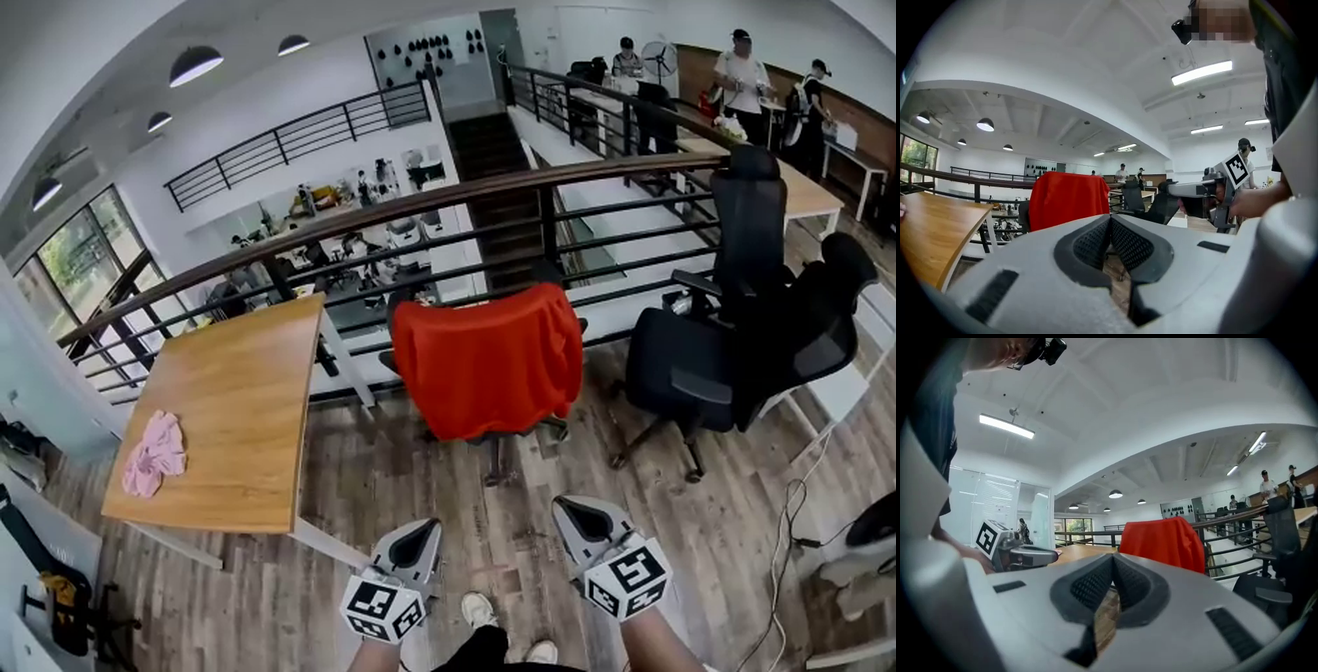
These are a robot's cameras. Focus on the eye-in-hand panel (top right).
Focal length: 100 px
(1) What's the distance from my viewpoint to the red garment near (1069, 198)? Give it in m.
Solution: 0.39 metres.
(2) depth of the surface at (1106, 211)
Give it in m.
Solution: 0.52 metres.
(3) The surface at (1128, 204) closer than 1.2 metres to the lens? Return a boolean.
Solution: False
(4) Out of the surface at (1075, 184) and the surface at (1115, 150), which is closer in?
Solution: The surface at (1075, 184).
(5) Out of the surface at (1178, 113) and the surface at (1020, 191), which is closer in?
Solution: The surface at (1178, 113).
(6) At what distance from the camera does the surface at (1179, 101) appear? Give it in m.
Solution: 2.61 metres.
